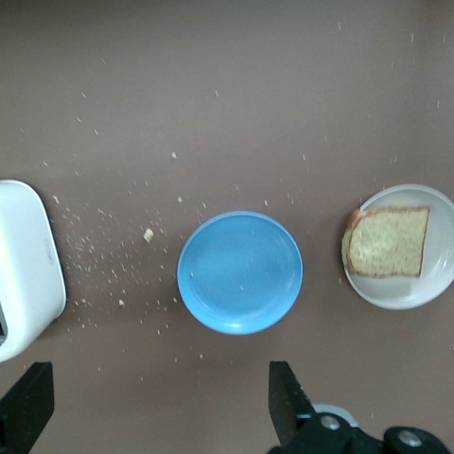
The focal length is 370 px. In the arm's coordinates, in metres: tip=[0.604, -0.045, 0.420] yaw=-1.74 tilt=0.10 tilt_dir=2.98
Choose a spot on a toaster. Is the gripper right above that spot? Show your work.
Toaster: pixel (12, 246)
Going straight down, the gripper lands at: (179, 219)
Gap right in the picture ≈ -0.199 m
Gap up in the picture ≈ -0.006 m
Picture right, in the arm's axes = (cos(yaw), sin(yaw)) = (cos(-1.74), sin(-1.74)) = (-0.168, -0.986)
Picture up, in the arm's axes = (-sin(yaw), cos(yaw)) = (0.986, -0.168)
Move = gap right * picture right + gap up * picture up = -0.199 * (-0.168, -0.986) + (-0.006) * (0.986, -0.168) = (0.028, 0.197) m
New position = tip + move = (0.604, -0.045) + (0.028, 0.197) = (0.632, 0.152) m
Length of the move = sqrt(0.028^2 + 0.197^2) = 0.199 m
Lined up (within 0.02 m)? 0.199 >= 0.02, so no
